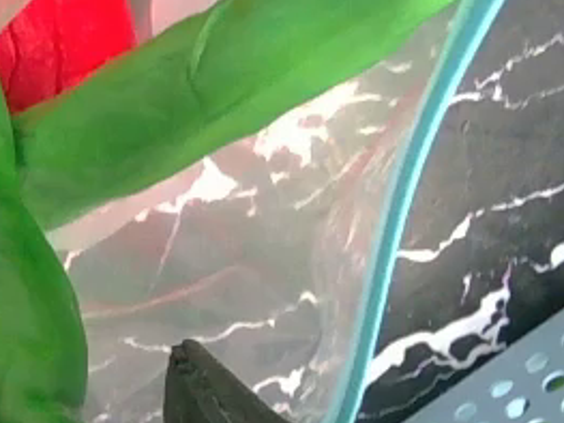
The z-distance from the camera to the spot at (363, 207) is 13.9 inches.
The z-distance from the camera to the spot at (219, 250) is 13.8 inches.
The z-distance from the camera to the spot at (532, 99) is 13.8 inches.
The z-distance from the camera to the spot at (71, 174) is 6.5 inches.
